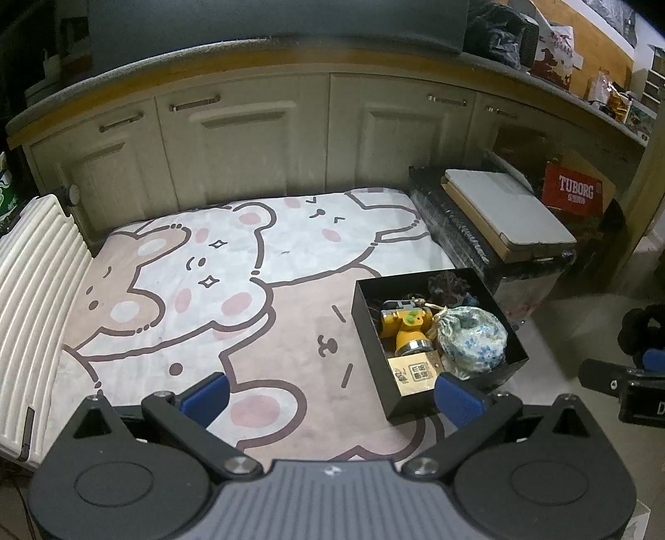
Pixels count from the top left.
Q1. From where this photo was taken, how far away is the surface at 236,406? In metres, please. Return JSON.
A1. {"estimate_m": 0.349}

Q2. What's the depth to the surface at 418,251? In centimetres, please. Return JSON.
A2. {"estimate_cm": 59.1}

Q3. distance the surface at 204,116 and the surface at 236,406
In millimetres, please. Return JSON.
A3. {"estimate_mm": 535}

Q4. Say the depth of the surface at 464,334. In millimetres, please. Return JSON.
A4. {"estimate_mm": 381}

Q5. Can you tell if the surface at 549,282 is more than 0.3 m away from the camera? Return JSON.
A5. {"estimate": true}

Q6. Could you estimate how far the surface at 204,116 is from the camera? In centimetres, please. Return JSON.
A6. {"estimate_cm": 49.7}

